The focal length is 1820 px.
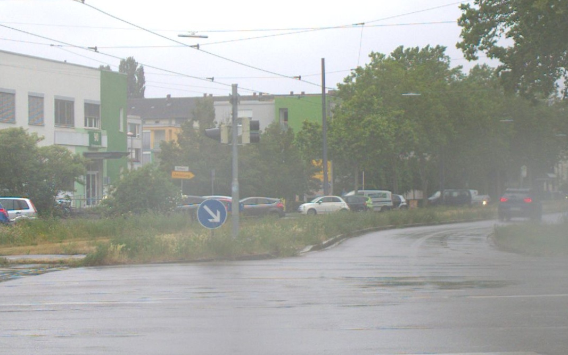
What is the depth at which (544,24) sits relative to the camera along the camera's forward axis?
58.0 meters

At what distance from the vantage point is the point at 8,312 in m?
20.7

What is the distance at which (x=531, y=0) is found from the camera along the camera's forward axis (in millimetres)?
52407

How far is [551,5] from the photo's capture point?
49215 mm

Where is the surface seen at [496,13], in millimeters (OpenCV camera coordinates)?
(6477, -4960, 56126)

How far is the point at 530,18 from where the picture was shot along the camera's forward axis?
2319 inches

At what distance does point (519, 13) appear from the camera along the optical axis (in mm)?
57660

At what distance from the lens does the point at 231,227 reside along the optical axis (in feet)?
118

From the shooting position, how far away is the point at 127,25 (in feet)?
118

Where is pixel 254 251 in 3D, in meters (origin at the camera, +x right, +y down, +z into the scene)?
(-0.58, 1.44, 35.92)

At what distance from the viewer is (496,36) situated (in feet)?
183

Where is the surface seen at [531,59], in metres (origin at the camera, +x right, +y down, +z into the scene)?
(7.92, -3.75, 59.09)
